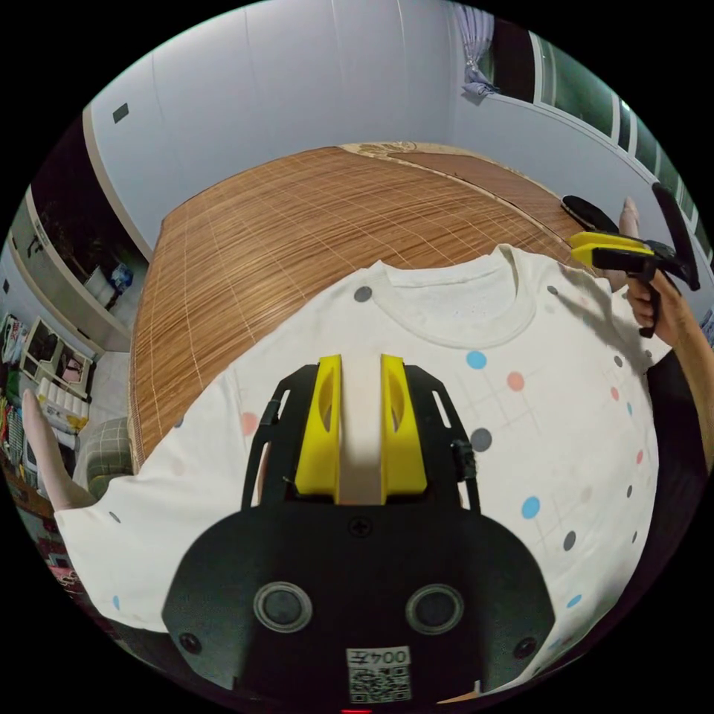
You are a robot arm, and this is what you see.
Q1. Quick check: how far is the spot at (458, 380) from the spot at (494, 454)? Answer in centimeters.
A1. 7.5 centimeters

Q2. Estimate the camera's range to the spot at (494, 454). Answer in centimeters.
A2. 15.0 centimeters

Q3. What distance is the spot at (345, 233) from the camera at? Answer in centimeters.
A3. 30.3 centimeters

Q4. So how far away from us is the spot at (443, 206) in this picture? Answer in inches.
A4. 13.9 inches

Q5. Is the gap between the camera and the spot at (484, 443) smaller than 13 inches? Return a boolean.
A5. true

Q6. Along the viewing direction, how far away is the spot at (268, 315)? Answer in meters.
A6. 0.229 meters

